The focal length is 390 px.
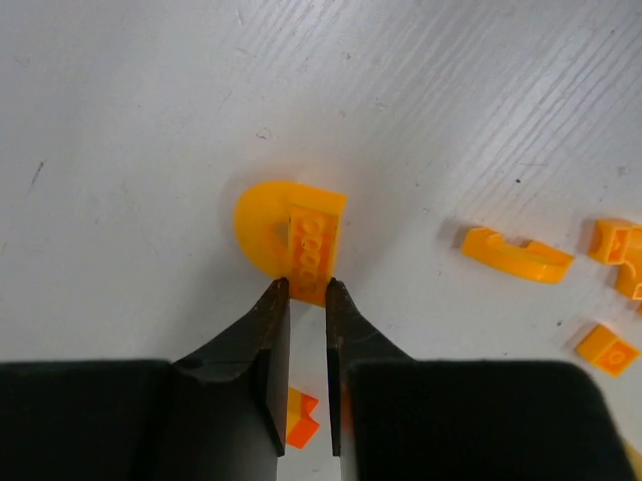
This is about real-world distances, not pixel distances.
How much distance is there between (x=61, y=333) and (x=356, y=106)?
15.1 cm

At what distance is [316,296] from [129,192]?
0.257 feet

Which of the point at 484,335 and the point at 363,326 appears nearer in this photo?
the point at 363,326

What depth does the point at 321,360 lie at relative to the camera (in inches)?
6.79

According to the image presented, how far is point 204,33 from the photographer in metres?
0.12

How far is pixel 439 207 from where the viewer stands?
149 millimetres

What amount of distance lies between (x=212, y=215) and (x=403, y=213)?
0.07m

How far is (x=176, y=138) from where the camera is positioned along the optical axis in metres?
0.14

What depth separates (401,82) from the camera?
13.2 cm

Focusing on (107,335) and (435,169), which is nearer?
(435,169)

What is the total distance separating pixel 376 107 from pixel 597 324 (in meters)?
0.14

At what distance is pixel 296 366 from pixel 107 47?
139 millimetres

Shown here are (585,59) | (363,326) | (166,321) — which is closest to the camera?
(363,326)

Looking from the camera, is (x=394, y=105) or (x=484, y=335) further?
(x=484, y=335)

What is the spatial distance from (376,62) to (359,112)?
0.055ft

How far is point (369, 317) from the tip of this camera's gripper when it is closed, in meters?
0.03

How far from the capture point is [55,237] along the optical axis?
5.84 inches

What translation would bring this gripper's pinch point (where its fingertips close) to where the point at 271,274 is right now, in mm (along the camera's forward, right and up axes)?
(2, -14, 5)

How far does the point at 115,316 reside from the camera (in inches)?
6.36

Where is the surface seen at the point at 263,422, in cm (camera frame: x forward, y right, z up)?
(7.5, -1.2, -3.4)

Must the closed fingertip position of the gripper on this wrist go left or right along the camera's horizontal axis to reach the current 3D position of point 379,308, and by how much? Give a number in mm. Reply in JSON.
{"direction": "right", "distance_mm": 29}

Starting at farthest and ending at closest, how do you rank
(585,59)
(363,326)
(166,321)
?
1. (166,321)
2. (585,59)
3. (363,326)

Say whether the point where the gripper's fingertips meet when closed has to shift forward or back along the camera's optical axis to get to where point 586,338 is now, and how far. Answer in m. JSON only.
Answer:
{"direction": "forward", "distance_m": 0.022}

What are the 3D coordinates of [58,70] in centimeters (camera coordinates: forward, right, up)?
(12.7, -8.7, 5.8)

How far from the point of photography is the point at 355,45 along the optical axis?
12.7 cm

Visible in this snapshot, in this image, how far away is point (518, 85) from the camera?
0.13 meters

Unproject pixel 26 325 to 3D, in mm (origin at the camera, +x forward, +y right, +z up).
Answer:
(162, -124, -33)
